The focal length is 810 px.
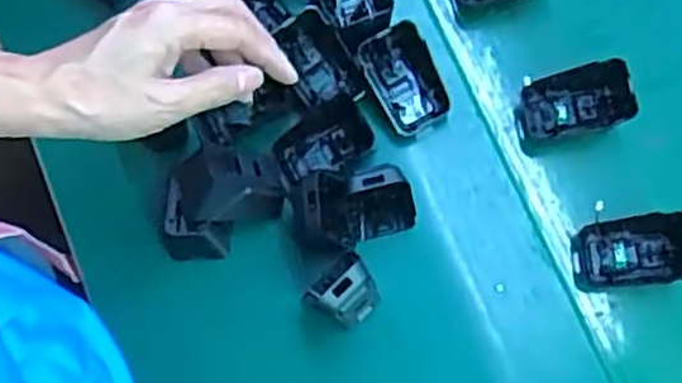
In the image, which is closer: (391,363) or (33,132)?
(33,132)

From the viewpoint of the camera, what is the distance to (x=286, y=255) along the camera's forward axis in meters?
0.549

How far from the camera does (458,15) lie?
605 mm

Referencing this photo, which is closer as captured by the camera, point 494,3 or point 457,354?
point 457,354

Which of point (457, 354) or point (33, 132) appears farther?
point (457, 354)

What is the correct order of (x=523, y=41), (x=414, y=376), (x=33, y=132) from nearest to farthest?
1. (x=33, y=132)
2. (x=414, y=376)
3. (x=523, y=41)

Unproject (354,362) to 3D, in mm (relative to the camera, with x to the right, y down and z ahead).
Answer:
(9, 114, 538)

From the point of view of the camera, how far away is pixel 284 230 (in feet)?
1.802

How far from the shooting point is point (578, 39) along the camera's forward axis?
0.593 m

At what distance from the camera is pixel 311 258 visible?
0.547m

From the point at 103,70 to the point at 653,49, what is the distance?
0.392 m

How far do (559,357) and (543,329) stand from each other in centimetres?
2.1

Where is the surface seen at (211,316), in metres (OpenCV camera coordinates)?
(-0.088, 0.085, 0.546)

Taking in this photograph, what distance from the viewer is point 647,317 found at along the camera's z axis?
549mm

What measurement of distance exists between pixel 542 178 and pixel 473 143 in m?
0.053

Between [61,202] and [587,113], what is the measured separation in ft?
1.181

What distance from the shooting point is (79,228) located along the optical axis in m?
0.540

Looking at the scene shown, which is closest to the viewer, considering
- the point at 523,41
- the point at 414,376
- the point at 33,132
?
the point at 33,132

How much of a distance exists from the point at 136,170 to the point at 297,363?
168 mm

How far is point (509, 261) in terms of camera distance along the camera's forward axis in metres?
0.550

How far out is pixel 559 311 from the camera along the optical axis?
0.545 m

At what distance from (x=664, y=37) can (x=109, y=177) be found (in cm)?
40.2

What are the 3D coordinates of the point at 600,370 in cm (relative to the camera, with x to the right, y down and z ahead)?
(17.1, 11.9, 53.6)
